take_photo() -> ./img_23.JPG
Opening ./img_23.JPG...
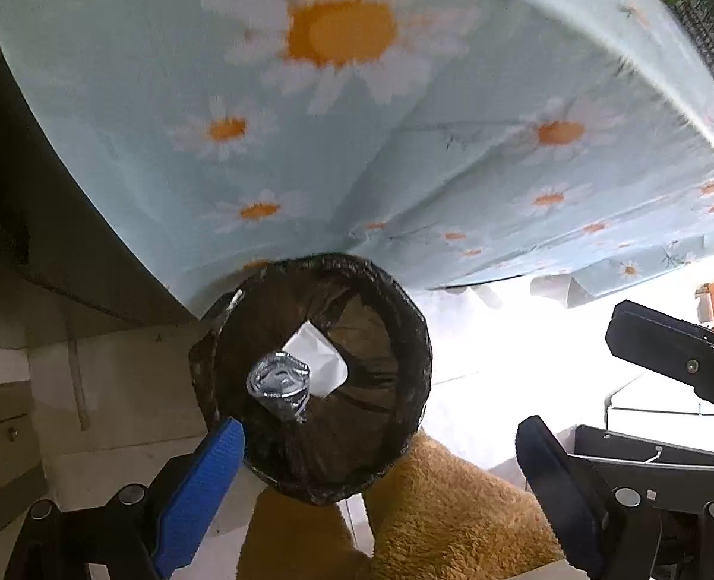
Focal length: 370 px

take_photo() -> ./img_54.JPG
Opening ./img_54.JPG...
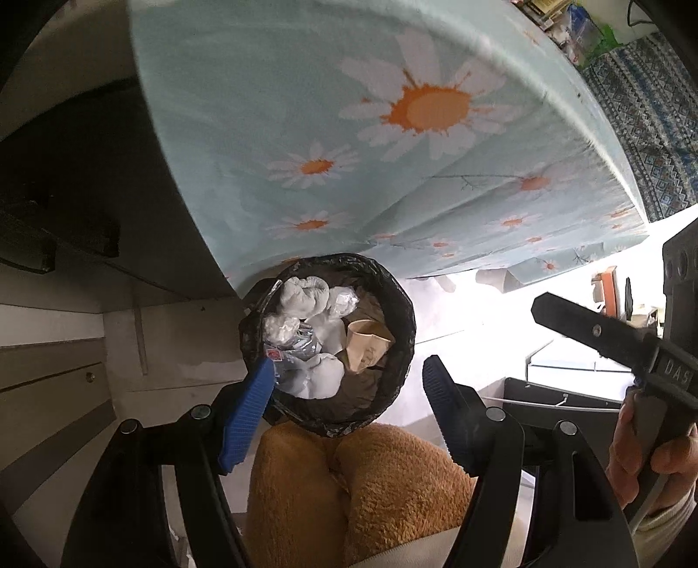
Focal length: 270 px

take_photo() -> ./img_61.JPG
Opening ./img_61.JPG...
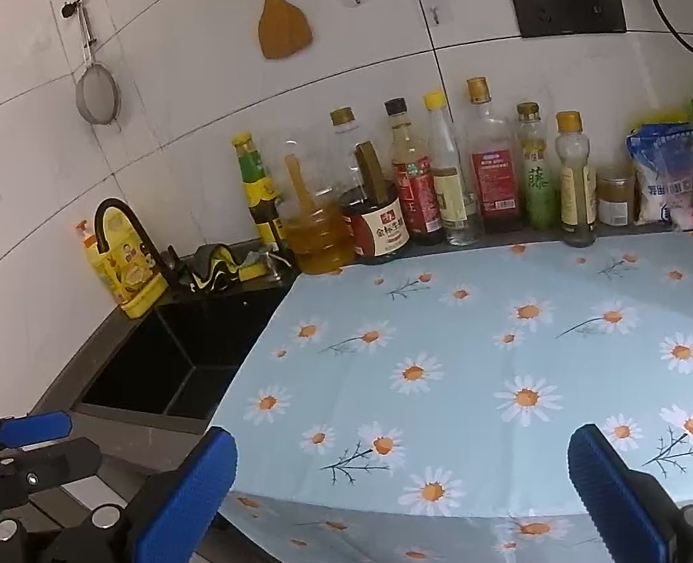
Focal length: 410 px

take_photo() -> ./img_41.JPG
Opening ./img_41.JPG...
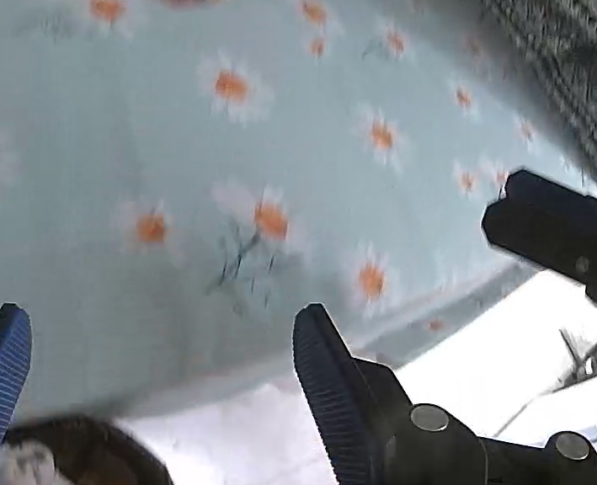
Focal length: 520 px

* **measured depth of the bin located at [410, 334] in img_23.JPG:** 40.8 cm
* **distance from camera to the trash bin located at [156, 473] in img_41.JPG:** 51.2 cm
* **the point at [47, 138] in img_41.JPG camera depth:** 23.6 cm
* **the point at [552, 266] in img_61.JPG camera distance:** 52.4 cm
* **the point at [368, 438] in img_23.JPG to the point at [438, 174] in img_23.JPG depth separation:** 22.5 cm
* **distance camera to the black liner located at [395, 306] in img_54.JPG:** 41.3 cm
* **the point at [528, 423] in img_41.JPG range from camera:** 158.8 cm
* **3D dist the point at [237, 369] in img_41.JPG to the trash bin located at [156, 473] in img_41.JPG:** 34.4 cm
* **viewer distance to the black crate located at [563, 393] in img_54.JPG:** 80.8 cm
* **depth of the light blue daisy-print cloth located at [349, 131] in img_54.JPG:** 7.7 cm
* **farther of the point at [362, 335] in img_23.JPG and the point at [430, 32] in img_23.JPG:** the point at [362, 335] in img_23.JPG
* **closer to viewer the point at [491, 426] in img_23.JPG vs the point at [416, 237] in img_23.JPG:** the point at [416, 237] in img_23.JPG
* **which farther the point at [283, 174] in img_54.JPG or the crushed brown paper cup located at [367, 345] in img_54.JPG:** the crushed brown paper cup located at [367, 345] in img_54.JPG
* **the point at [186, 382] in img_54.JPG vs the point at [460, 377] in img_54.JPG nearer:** the point at [186, 382] in img_54.JPG
